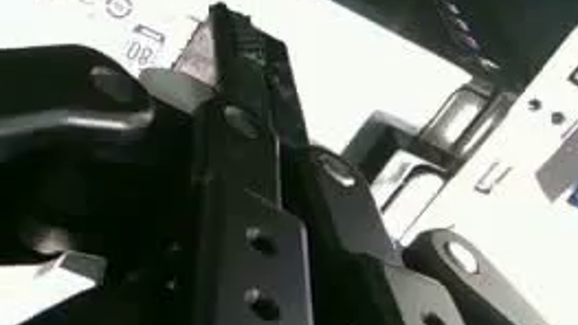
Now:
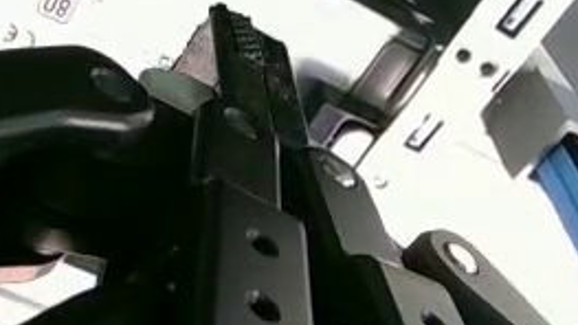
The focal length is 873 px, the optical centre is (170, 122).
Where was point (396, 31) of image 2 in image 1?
[466, 80]
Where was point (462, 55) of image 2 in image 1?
[533, 105]
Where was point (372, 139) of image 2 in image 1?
[442, 182]
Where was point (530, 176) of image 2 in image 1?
[569, 201]
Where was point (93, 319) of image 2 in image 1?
on the gripper
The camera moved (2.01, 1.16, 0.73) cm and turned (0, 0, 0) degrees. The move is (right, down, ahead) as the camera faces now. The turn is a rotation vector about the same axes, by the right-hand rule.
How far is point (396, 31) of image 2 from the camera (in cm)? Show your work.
Match in image 1: (466, 80)
Lens distortion: small
Corrected for the turn = (466, 80) rotated by (0, 0, 0) degrees = (466, 80)
Parallax in x = 466 - 396 = 70 px
Pixels from centre = 466 - 170 = 296 px
Depth = (focal length · move right - pixels from centre · move ahead) / parallax = (873 · 2.01 - 296 · 0.73) / 70 = (1754.73 - 216.08) / 70 = 1538.65 / 70 = 22.0 cm
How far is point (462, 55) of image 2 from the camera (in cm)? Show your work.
Match in image 1: (533, 105)
Lens distortion: small
Corrected for the turn = (533, 105) rotated by (0, 0, 0) degrees = (533, 105)
Parallax in x = 533 - 462 = 71 px
Pixels from centre = 533 - 170 = 363 px
Depth = (focal length · move right - pixels from centre · move ahead) / parallax = (873 · 2.01 - 363 · 0.73) / 71 = (1754.73 - 264.99) / 71 = 1489.74 / 71 = 21.0 cm
